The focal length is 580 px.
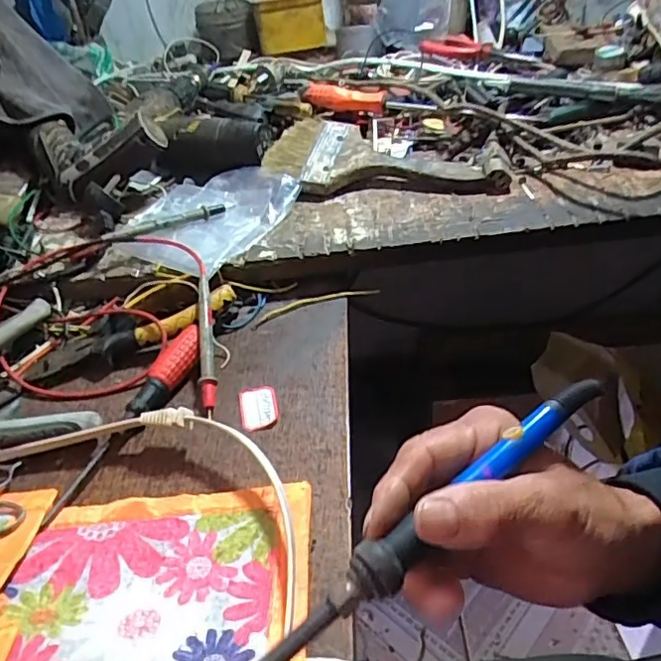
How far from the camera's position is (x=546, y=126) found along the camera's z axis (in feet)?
1.859

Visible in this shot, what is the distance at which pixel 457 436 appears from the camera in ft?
0.887

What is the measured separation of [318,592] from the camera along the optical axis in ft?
0.960

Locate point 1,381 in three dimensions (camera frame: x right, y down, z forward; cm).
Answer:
(-24.2, 3.8, 42.8)

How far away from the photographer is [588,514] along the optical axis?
0.247 meters

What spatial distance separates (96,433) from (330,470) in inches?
5.92

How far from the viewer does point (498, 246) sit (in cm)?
47.8

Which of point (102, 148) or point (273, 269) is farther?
point (102, 148)

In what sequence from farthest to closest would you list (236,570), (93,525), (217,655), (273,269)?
(273,269)
(93,525)
(236,570)
(217,655)

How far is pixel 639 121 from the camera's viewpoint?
0.588 meters

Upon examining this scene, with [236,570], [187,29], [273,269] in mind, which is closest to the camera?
[236,570]

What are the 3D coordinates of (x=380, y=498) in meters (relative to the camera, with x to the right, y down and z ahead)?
(0.021, 0.071, 0.248)

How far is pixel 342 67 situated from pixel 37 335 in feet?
1.640

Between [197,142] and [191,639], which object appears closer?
[191,639]

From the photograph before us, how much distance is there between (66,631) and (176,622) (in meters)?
0.048

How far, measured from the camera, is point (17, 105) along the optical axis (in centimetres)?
58.6

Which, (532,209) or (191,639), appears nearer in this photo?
(191,639)

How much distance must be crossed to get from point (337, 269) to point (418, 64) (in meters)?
0.361

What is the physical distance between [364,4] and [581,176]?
0.473 meters

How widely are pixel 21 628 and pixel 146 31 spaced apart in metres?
0.815

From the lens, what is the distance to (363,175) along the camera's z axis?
0.552 m

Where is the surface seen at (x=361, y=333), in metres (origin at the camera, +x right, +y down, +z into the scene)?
(0.070, 0.008, 1.304)

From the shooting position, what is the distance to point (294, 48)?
0.844m
